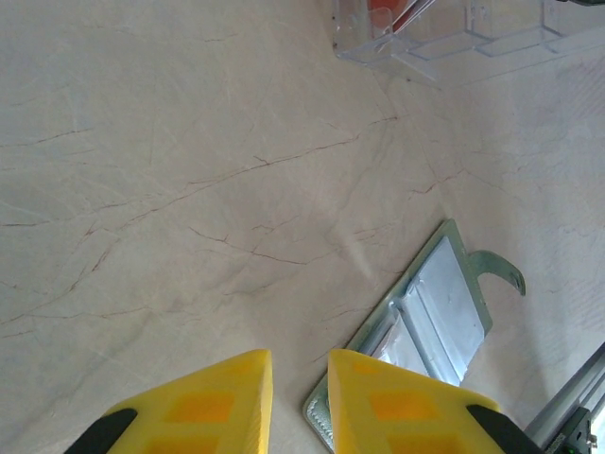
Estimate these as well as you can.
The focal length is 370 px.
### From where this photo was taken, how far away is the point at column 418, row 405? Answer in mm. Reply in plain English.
From where the picture was taken, the point at column 418, row 405 is about 70 mm away.

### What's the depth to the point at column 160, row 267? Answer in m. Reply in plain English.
Relative to the camera, the point at column 160, row 267 sits at a depth of 0.138 m.

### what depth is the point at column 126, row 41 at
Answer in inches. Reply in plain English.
From the viewpoint of this photo, the point at column 126, row 41 is 5.0 in away.

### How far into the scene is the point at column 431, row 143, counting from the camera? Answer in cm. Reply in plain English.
The point at column 431, row 143 lies at roughly 24.2 cm from the camera.

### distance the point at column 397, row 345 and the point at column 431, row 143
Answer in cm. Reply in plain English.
A straight line from the point at column 397, row 345 to the point at column 431, row 143 would be 13.0 cm long.

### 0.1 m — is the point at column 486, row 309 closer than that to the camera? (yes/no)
No

